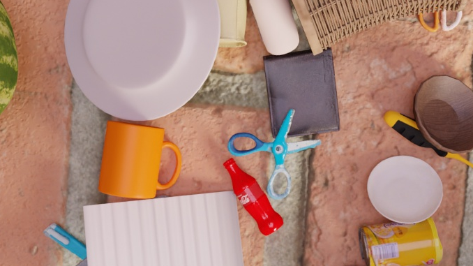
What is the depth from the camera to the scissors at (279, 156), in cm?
90.3
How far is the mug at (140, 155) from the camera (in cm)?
88.6
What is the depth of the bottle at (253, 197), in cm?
90.4
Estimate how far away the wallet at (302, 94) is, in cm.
90.5
